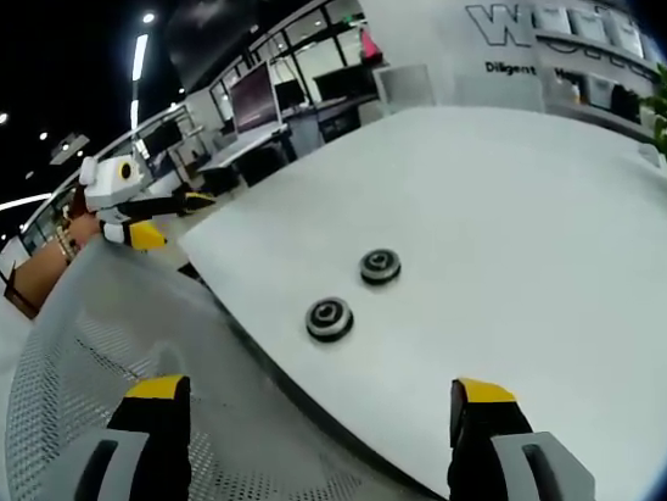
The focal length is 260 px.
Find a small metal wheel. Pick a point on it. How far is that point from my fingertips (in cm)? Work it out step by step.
Where the fingertips would meet: pixel (328, 372), depth ≈ 12.5 cm
Small metal wheel: pixel (330, 316), depth ≈ 22.6 cm
Forward = object depth - fingertip depth = 22.6 - 12.5 = 10.1 cm
Right of the fingertips ≈ 0.5 cm
Down from the fingertips ≈ -0.7 cm
Total distance = √(forward² + right² + down²) = √(10.1² + 0.5² + (-0.7)²) = 10.1 cm
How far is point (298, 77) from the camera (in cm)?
352.9
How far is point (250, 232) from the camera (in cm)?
46.4
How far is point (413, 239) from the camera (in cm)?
30.0
